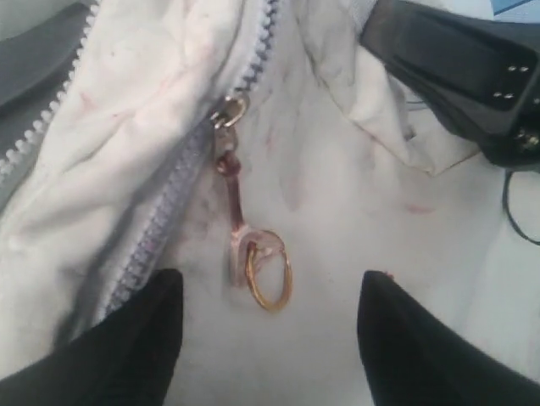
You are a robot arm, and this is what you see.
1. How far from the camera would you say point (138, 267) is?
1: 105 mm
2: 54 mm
1
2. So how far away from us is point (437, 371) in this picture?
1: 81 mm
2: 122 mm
1
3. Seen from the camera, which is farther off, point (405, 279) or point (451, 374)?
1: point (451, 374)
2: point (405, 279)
2
